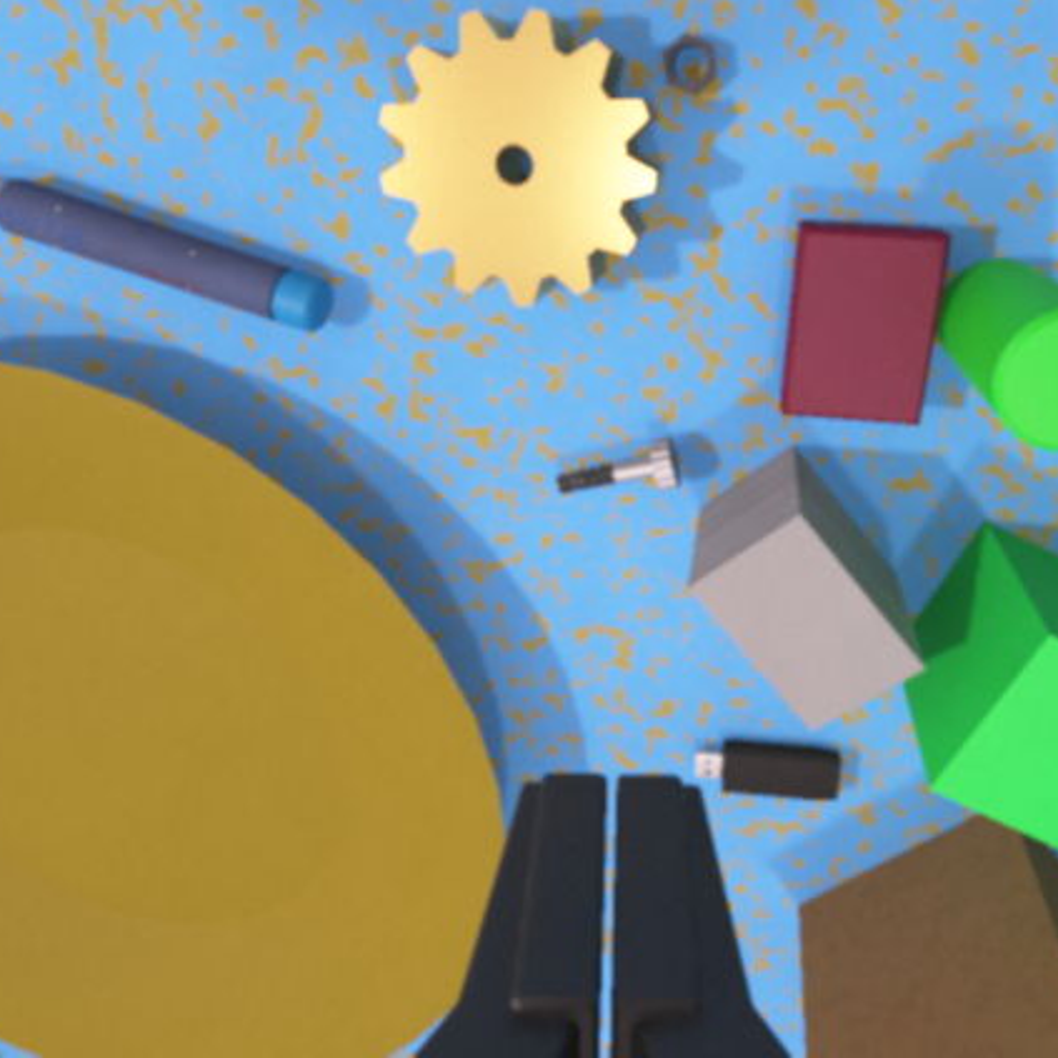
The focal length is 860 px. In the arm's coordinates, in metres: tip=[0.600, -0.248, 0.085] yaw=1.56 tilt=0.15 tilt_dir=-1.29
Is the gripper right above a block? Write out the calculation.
Block: at (801, 591)
Spot straight below the gripper: (695, 430)
Gap right in the image ≈ 0.024 m
Gap up in the image ≈ -0.019 m
Image right, in the arm's axes = (cos(yaw), sin(yaw)) = (cos(1.56), sin(1.56)) = (0.011, 1.000)
Image up, in the arm's axes = (-sin(yaw), cos(yaw)) = (-1.000, 0.011)
Move = gap right × image right + gap up × image up = 0.024 × (0.011, 1.000) + (-0.019) × (-1.000, 0.011) = (0.019, 0.024) m
Goal = tip + move = (0.600, -0.248) + (0.019, 0.024) = (0.619, -0.224) m
Distance to move = √(0.019² + 0.024²) = 0.031 m
Lined up (within 0.02 m)? 0.031 ≥ 0.02, so no
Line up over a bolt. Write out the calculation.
Bolt: at (629, 471)
Spot straight below the gripper: (695, 430)
Gap right in the image ≈ -0.014 m
Gap up in the image ≈ -0.008 m
Image right, in the arm's axes = (cos(yaw), sin(yaw)) = (cos(1.56), sin(1.56)) = (0.011, 1.000)
Image up, in the arm's axes = (-sin(yaw), cos(yaw)) = (-1.000, 0.011)
Move = gap right × image right + gap up × image up = -0.014 × (0.011, 1.000) + (-0.008) × (-1.000, 0.011) = (0.008, -0.014) m
Goal = tip + move = (0.600, -0.248) + (0.008, -0.014) = (0.608, -0.262) m
Distance to move = √(0.008² + (-0.014)²) = 0.016 m
Lined up before moving (within 0.02 m)? 0.016 < 0.02, so yes
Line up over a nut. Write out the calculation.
Nut: at (671, 63)
Spot straight below the gripper: (695, 430)
Gap right in the image ≈ -0.009 m
Gap up in the image ≈ 0.076 m
Image right, in the arm's axes = (cos(yaw), sin(yaw)) = (cos(1.56), sin(1.56)) = (0.011, 1.000)
Image up, in the arm's axes = (-sin(yaw), cos(yaw)) = (-1.000, 0.011)
Move = gap right × image right + gap up × image up = -0.009 × (0.011, 1.000) + 0.076 × (-1.000, 0.011) = (-0.076, -0.008) m
Goal = tip + move = (0.600, -0.248) + (-0.076, -0.008) = (0.524, -0.256) m
Distance to move = √((-0.076)² + (-0.008)²) = 0.076 m
Lined up before moving (within 0.02 m)? 0.076 ≥ 0.02, so no
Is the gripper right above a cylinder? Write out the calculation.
Cylinder: at (1044, 353)
Spot straight below the gripper: (695, 430)
Gap right in the image ≈ 0.055 m
Gap up in the image ≈ 0.035 m
Image right, in the arm's axes = (cos(yaw), sin(yaw)) = (cos(1.56), sin(1.56)) = (0.011, 1.000)
Image up, in the arm's axes = (-sin(yaw), cos(yaw)) = (-1.000, 0.011)
Move = gap right × image right + gap up × image up = 0.055 × (0.011, 1.000) + 0.035 × (-1.000, 0.011) = (-0.034, 0.055) m
Goal = tip + move = (0.600, -0.248) + (-0.034, 0.055) = (0.566, -0.193) m
Distance to move = √((-0.034)² + 0.055²) = 0.065 m
Lined up (within 0.02 m)? 0.065 ≥ 0.02, so no
